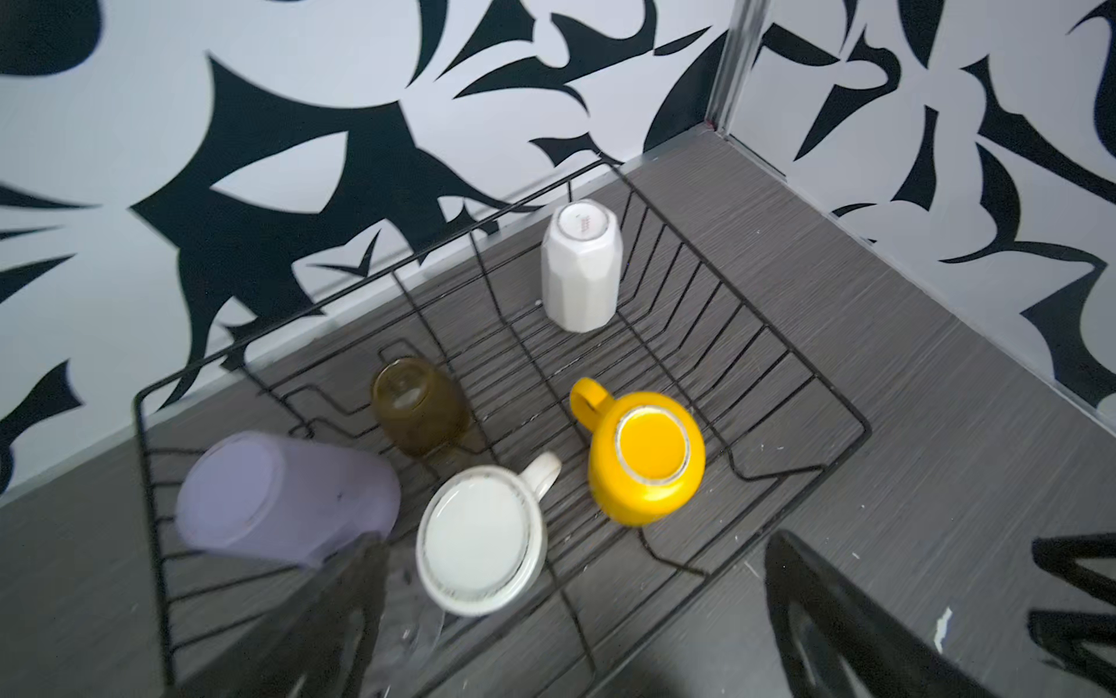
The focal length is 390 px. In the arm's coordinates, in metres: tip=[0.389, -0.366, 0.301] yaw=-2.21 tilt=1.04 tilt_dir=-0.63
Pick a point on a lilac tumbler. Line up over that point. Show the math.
Lilac tumbler: pixel (276, 498)
Going straight down, the gripper lands at: (575, 590)
Gap right in the picture ≈ -0.172 m
Gap up in the picture ≈ 0.040 m
Picture right, in the arm's axes = (cos(yaw), sin(yaw)) = (cos(-2.21), sin(-2.21)) = (-0.597, -0.803)
Picture up, in the arm's axes = (-sin(yaw), cos(yaw)) = (0.803, -0.597)
Move = gap right × picture right + gap up × picture up = -0.172 × (-0.597, -0.803) + 0.040 × (0.803, -0.597) = (0.135, 0.114) m
New position = tip + move = (0.389, -0.366) + (0.135, 0.114) = (0.524, -0.252) m
Length of the move = √(0.135² + 0.114²) = 0.177 m
Lined up to begin with (within 0.02 m)? 0.177 ≥ 0.02, so no
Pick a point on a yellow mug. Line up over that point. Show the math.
Yellow mug: pixel (648, 447)
Going straight down, the gripper lands at: (575, 590)
Gap right in the picture ≈ 0.052 m
Gap up in the picture ≈ 0.075 m
Picture right, in the arm's axes = (cos(yaw), sin(yaw)) = (cos(-2.21), sin(-2.21)) = (-0.597, -0.803)
Picture up, in the arm's axes = (-sin(yaw), cos(yaw)) = (0.803, -0.597)
Move = gap right × picture right + gap up × picture up = 0.052 × (-0.597, -0.803) + 0.075 × (0.803, -0.597) = (0.029, -0.087) m
New position = tip + move = (0.389, -0.366) + (0.029, -0.087) = (0.418, -0.453) m
Length of the move = √(0.029² + (-0.087)²) = 0.092 m
Lined up to begin with (within 0.02 m)? 0.092 ≥ 0.02, so no
